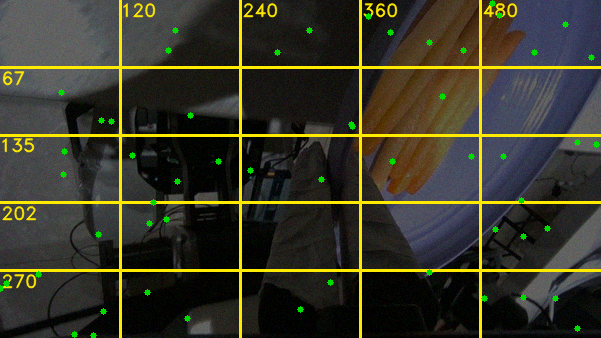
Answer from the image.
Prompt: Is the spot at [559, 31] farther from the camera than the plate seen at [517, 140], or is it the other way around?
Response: That would be the plate seen at [517, 140].

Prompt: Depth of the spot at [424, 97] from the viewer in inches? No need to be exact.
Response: Around 6 in.

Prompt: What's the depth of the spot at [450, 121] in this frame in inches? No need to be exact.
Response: Its depth is about 7 in.

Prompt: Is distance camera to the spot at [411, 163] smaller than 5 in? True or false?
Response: false

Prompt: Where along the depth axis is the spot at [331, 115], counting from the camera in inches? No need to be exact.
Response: Depth: 7 in.

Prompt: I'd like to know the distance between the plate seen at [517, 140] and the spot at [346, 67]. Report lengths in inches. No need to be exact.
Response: It's about 6 in.

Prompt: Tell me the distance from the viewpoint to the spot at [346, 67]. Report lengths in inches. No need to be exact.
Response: Its depth is about 7 in.

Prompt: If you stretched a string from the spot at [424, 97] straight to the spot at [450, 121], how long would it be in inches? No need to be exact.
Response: I'd say 1 in.

